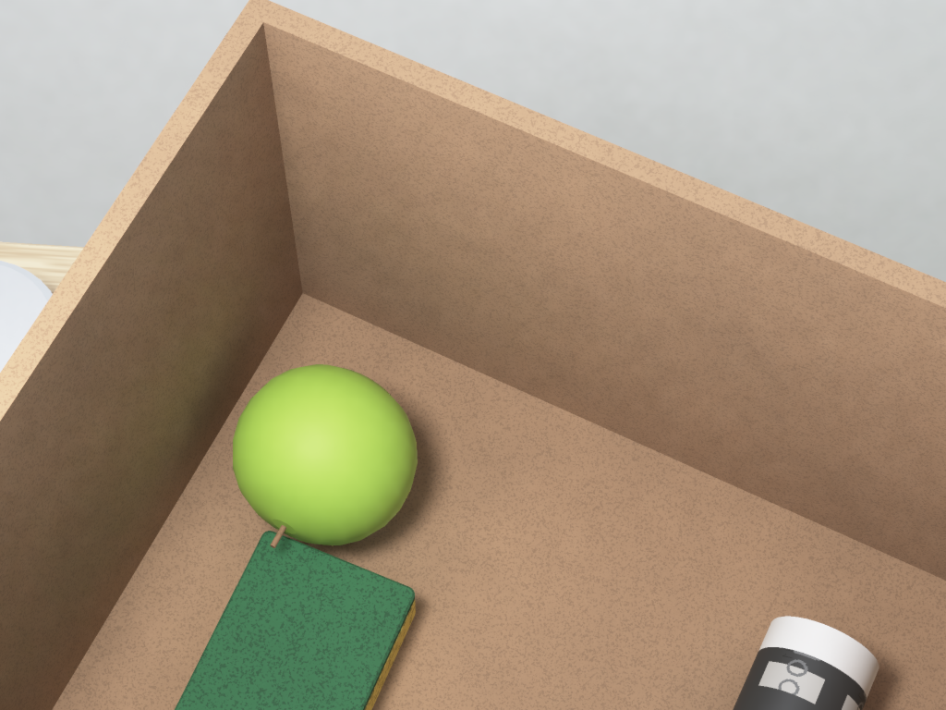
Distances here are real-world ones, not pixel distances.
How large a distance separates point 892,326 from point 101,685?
1.228 feet

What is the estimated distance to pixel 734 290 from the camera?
721 millimetres

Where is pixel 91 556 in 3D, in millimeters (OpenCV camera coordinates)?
(-158, 83, 784)

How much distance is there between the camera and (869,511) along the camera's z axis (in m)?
0.83

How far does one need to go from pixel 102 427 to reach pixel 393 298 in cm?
18.0

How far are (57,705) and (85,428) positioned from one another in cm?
16.3

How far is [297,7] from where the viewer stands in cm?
128.7

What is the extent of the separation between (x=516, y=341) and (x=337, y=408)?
96 mm

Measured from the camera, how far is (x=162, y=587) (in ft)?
2.77

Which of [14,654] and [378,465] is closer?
[14,654]

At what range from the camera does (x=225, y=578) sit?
845mm

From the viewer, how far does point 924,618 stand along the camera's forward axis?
84.1 centimetres

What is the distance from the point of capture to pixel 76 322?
0.67 m

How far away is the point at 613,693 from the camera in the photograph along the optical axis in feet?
2.70

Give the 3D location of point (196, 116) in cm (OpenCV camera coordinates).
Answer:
(-10.2, -8.7, 69.5)

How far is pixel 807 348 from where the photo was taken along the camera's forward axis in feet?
2.40

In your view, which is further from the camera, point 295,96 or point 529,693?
point 529,693

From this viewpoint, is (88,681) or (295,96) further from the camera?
(88,681)

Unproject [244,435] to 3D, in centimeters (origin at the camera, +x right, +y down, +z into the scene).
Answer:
(-9.7, 3.4, 80.7)

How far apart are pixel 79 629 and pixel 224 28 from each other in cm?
61.1

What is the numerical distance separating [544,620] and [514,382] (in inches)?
4.52
